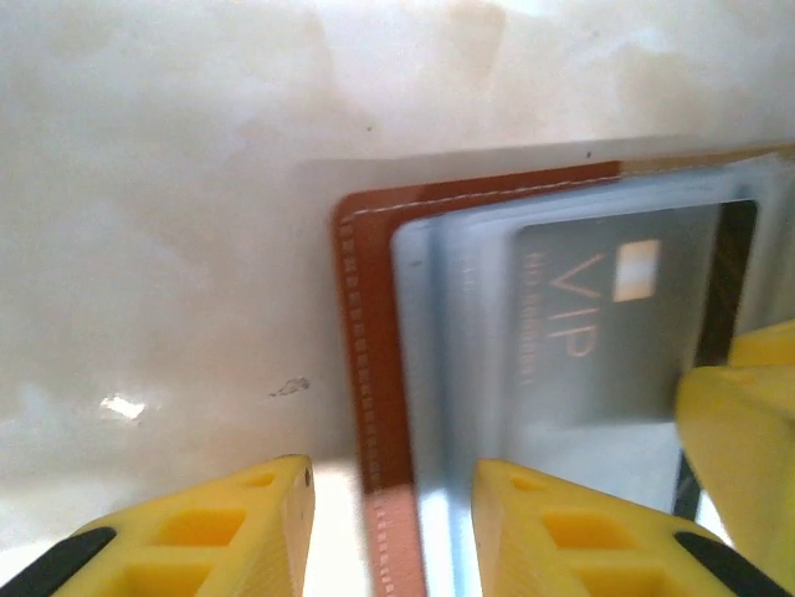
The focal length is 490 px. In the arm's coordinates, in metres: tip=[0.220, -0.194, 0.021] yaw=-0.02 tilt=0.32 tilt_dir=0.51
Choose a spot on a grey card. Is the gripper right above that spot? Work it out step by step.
Grey card: at (609, 323)
Going straight down, the gripper lands at: (390, 474)
Error right in the picture ≈ 0.042 m
Error up in the picture ≈ 0.030 m
Picture right, in the arm's axes = (cos(yaw), sin(yaw)) = (cos(-0.02), sin(-0.02)) = (1.000, -0.020)
Picture up, in the arm's axes = (-sin(yaw), cos(yaw)) = (0.020, 1.000)
Move = error right × picture right + error up × picture up = 0.042 × (1.000, -0.020) + 0.030 × (0.020, 1.000) = (0.043, 0.029) m
Goal = tip + move = (0.220, -0.194) + (0.043, 0.029) = (0.263, -0.165) m
Length of the move = √(0.043² + 0.029²) = 0.052 m
Lined up (within 0.02 m)? 0.052 ≥ 0.02, so no
